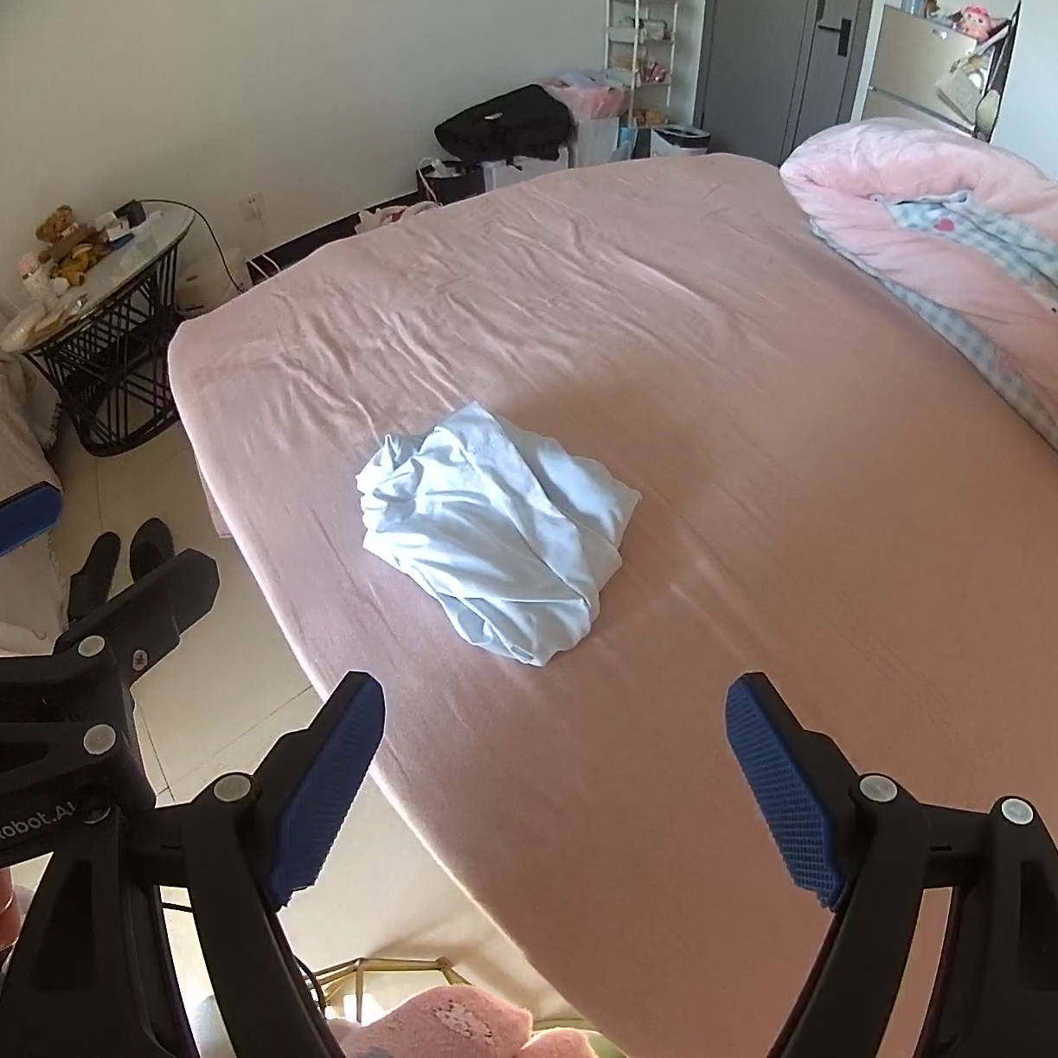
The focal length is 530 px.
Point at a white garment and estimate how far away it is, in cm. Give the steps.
Position in the image: (509, 529)
Edge pixels: (365, 467), (601, 587)
Size in the image = √((601 - 365)² + (587 - 467)²) = 265 px
Actual size ≈ 20.7 cm
Distance from the camera = focal length × actual size / size in the image = 530 × 20.7 / 265 = 41.4 cm
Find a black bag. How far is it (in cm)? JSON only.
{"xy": [524, 122], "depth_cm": 156.9}
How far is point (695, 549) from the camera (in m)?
0.430
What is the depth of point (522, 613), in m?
0.362
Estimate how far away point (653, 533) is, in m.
0.437
